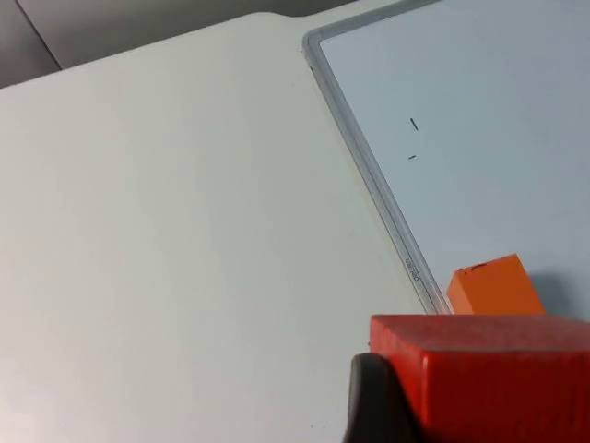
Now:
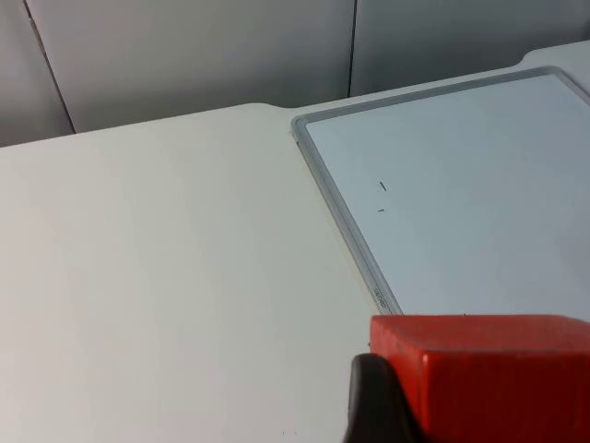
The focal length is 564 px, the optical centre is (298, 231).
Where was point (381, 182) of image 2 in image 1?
[412, 119]
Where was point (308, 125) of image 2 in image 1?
[322, 44]
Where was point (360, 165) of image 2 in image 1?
[386, 96]
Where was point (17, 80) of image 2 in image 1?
out of view
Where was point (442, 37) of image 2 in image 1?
out of view
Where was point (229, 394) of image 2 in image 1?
[253, 390]
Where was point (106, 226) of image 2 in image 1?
[104, 192]
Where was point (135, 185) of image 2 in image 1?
[131, 137]
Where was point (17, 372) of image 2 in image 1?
[32, 372]
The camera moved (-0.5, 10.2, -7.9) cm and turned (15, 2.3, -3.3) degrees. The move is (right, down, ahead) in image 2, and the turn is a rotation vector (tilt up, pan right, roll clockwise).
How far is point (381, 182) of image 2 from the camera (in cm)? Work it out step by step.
In image 1: (412, 119)
Lens distortion: small
Without the rotation = (412, 119) rotated by (-15, -2.3, 3.3) degrees = (389, 274)
Disparity in y = 274 - 182 = 92 px
Pixels from centre = 274 - 231 = 43 px
Depth = (focal length × move down - pixels from centre × move ahead) / disparity = (564 × 10.2 - 43 × (-7.9)) / 92 = (5752.8 - (-339.7)) / 92 = 6092.5 / 92 = 66.2 cm
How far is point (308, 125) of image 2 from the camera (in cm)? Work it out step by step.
In image 1: (322, 44)
Lens distortion: small
Without the rotation = (322, 44) rotated by (-15, -2.3, 3.3) degrees = (305, 199)
Disparity in y = 199 - 125 = 74 px
Pixels from centre = 199 - 231 = -32 px
Depth = (focal length × move down - pixels from centre × move ahead) / disparity = (564 × 10.2 - (-32) × (-7.9)) / 74 = (5752.8 - 252.8) / 74 = 5500 / 74 = 74.3 cm
